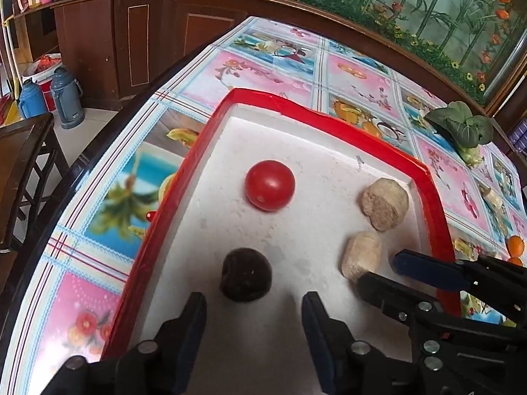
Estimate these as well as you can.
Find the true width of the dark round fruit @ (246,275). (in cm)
2.5 cm.
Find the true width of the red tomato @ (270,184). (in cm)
3.1 cm.
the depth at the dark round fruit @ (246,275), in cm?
11.8 cm.
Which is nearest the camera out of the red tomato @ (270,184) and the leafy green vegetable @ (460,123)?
The red tomato.
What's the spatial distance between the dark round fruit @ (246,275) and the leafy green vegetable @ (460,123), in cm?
42.9 cm.
